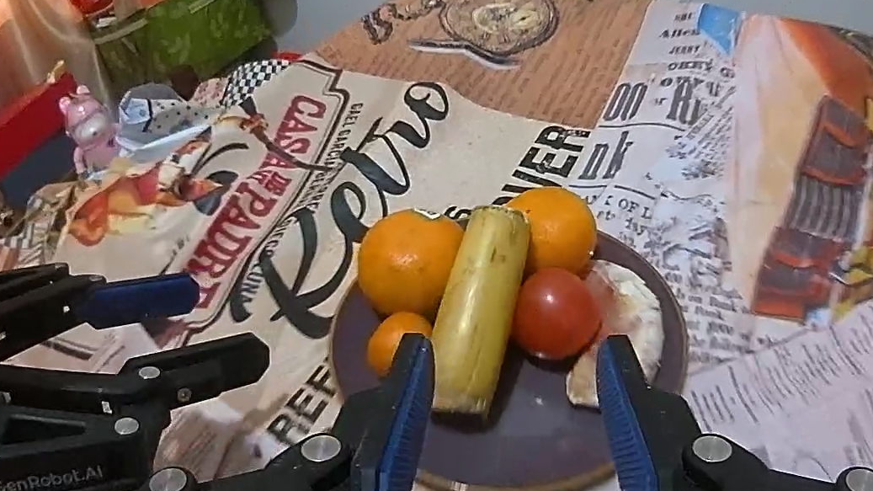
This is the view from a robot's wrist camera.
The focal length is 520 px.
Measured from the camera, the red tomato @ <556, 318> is 25.8 centimetres away.
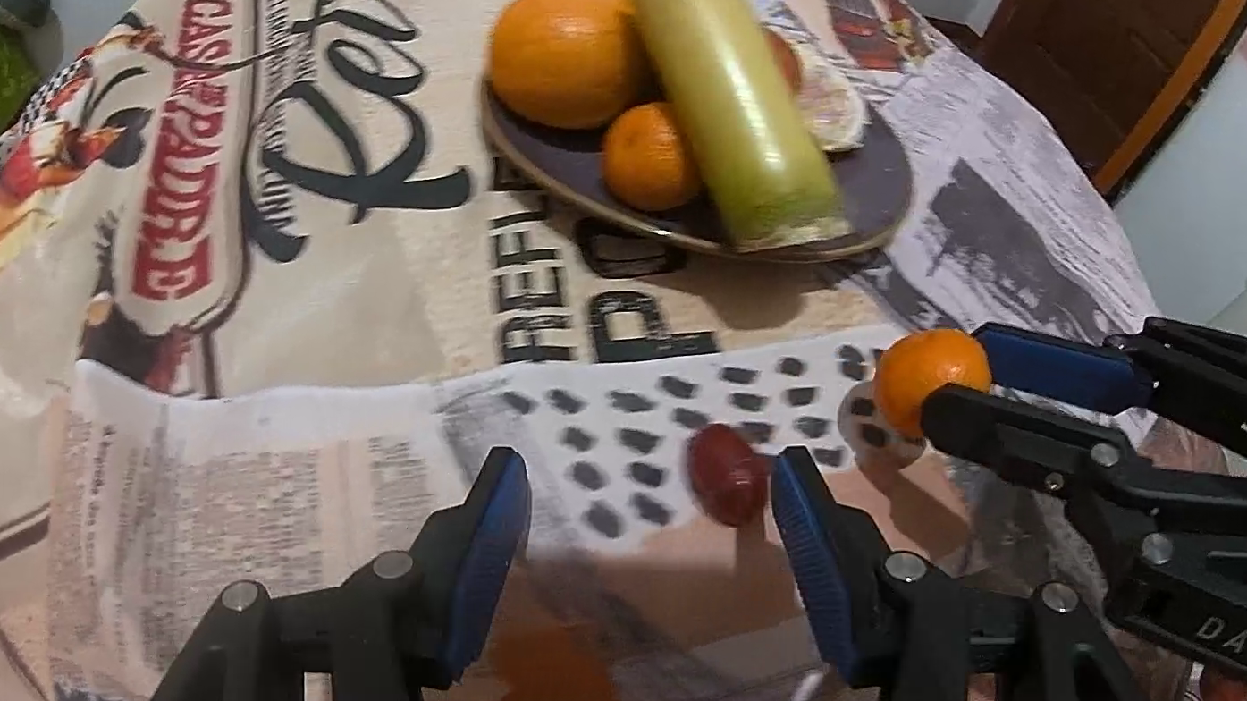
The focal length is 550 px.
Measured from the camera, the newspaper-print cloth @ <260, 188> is 17.3 centimetres away.
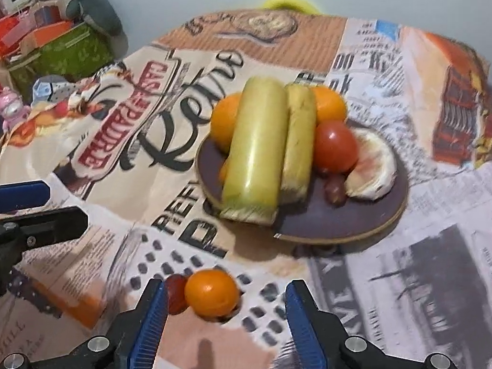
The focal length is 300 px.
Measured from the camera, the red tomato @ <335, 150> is 23.2 centimetres away.
